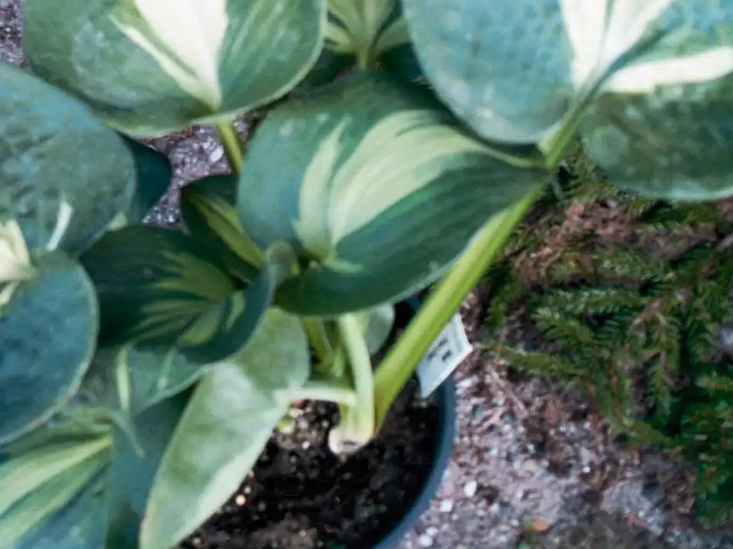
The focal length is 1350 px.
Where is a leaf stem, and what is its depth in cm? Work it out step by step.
Pixel: (458, 285)
Opposite edges: (378, 427), (579, 112)
Span in pixels = √((579 - 378)² + (427 - 112)²) = 374 px
Real span ≈ 17.5 cm
Depth = focal length × real span / span in pixels = 1350 × 17.5 / 374 = 63.2 cm
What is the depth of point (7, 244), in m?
0.548
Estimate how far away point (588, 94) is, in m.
0.556
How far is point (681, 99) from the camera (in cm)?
54.0
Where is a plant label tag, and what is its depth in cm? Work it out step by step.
Pixel: (443, 356)
Opposite edges: (422, 394), (463, 323)
Span in pixels = √((463 - 422)² + (394 - 323)²) = 82 px
Real span ≈ 4.1 cm
Depth = focal length × real span / span in pixels = 1350 × 4.1 / 82 = 67.5 cm
